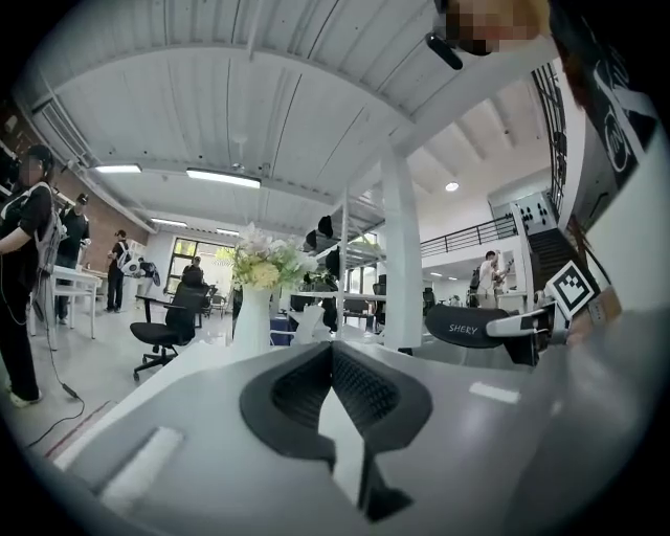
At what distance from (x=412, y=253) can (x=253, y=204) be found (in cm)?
354.8

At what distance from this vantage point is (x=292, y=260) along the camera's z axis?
40.4 cm

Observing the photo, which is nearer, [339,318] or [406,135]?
[339,318]

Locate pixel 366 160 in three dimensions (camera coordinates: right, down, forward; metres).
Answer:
(0.504, -1.552, 2.039)

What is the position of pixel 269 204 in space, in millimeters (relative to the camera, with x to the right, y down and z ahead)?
(-1455, -1429, 3379)

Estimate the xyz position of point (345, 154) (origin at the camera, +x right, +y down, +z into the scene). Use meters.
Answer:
(0.195, -1.628, 2.011)

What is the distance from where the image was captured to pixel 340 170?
2.34 metres

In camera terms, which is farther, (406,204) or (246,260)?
(406,204)

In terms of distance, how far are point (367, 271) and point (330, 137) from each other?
154.78 inches

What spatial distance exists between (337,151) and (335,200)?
1.16 m

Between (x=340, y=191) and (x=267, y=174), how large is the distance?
1.38 m

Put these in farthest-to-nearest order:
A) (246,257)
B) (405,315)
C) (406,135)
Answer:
(406,135) → (405,315) → (246,257)

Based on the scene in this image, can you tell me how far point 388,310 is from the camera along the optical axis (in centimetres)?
128.0

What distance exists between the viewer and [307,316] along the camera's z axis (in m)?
1.52

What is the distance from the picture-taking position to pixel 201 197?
9.375 ft

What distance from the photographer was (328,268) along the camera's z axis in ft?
4.14

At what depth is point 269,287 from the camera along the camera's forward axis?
0.36 meters

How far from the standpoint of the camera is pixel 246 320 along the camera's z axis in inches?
12.95

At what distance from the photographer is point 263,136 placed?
5.462 feet

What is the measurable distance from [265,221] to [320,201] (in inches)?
82.74

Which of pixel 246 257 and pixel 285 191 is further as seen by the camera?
pixel 285 191

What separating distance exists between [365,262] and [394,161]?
121.2 cm

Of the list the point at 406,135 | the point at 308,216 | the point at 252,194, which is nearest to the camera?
the point at 406,135
